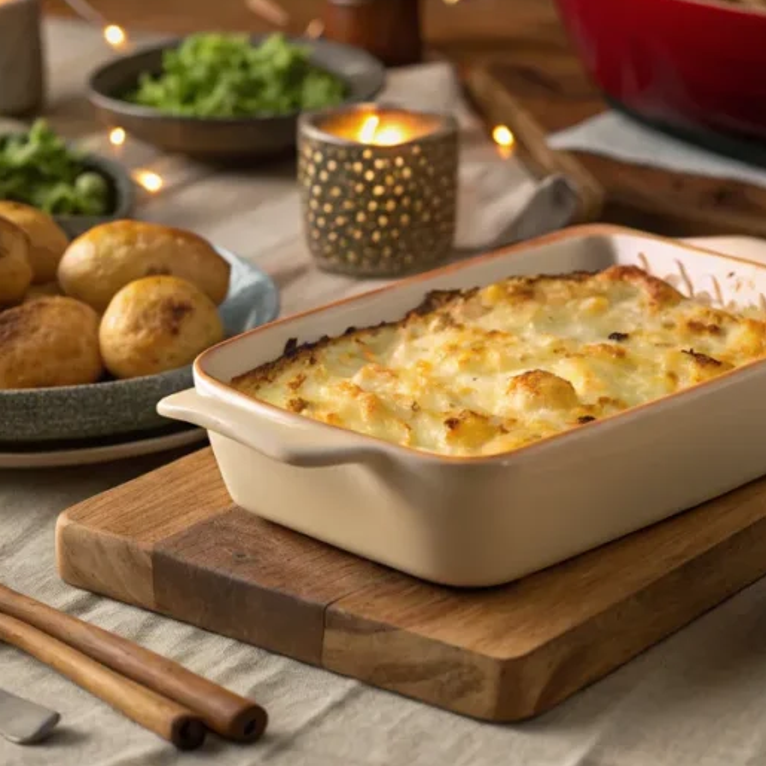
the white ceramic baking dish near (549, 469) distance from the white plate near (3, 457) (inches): 10.9
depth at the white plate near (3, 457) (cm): 126.6
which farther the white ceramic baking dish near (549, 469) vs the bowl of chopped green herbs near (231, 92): bowl of chopped green herbs
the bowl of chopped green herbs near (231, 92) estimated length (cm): 17.7
